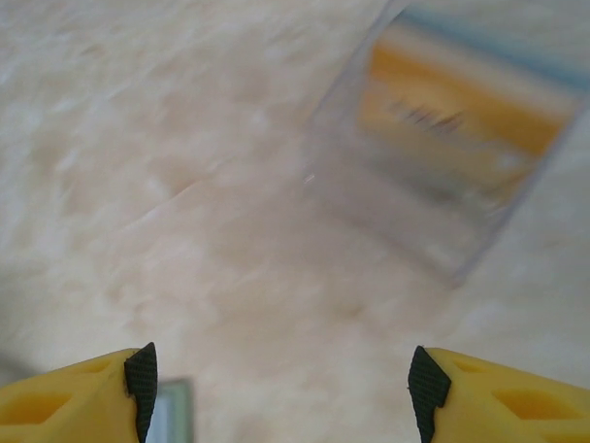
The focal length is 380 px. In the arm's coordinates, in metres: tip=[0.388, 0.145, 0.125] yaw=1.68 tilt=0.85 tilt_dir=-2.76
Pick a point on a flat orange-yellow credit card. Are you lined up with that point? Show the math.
Flat orange-yellow credit card: at (464, 102)
Where the gripper would land if it went straight down: (346, 366)
Error right in the picture ≈ 0.066 m
Error up in the picture ≈ 0.104 m
Picture right, in the arm's axes = (cos(yaw), sin(yaw)) = (cos(1.68), sin(1.68)) = (-0.109, 0.994)
Picture up, in the arm's axes = (-sin(yaw), cos(yaw)) = (-0.994, -0.109)
Move = error right · picture right + error up · picture up = 0.066 · (-0.109, 0.994) + 0.104 · (-0.994, -0.109) = (-0.111, 0.054) m
New position = tip + move = (0.388, 0.145) + (-0.111, 0.054) = (0.277, 0.199) m
Distance to move = √((-0.111)² + 0.054²) = 0.123 m
Lined up (within 0.02 m)? 0.123 ≥ 0.02, so no
